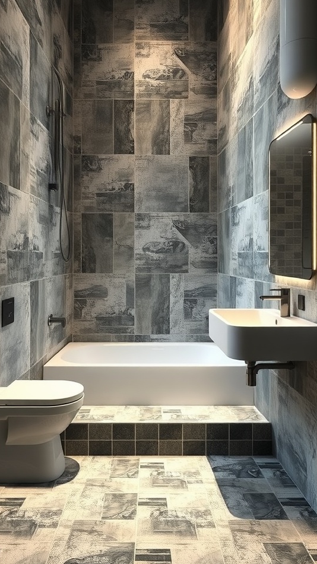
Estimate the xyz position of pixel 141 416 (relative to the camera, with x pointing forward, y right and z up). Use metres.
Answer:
(3.13, -0.10, -0.78)

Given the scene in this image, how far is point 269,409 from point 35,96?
232 centimetres

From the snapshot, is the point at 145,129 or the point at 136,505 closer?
the point at 136,505

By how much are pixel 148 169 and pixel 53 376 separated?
1.93 m

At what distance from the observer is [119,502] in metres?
2.41

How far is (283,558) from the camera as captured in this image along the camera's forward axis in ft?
6.38

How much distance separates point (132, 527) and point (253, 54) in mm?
2684

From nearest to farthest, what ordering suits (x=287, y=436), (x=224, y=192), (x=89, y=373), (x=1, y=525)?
(x=1, y=525) < (x=287, y=436) < (x=89, y=373) < (x=224, y=192)

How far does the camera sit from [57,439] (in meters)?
2.70

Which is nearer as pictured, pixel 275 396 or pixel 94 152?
pixel 275 396

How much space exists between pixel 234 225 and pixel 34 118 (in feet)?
5.05

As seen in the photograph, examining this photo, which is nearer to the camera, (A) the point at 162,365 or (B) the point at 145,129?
(A) the point at 162,365

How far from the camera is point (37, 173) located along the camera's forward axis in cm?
331

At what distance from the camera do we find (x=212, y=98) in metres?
4.46

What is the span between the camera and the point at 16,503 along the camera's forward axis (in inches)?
94.6

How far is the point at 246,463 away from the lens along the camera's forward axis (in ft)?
9.46

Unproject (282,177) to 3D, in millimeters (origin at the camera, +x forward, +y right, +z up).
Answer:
(2669, 617, 522)

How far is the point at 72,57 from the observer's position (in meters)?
4.43

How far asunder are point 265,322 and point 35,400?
1.21 meters

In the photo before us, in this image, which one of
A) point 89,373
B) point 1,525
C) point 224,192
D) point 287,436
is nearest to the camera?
point 1,525

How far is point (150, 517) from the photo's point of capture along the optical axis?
7.43ft

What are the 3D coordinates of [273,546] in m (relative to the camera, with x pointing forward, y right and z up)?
(2.03, 0.43, -1.00)

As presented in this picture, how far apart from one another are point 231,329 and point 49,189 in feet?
6.09
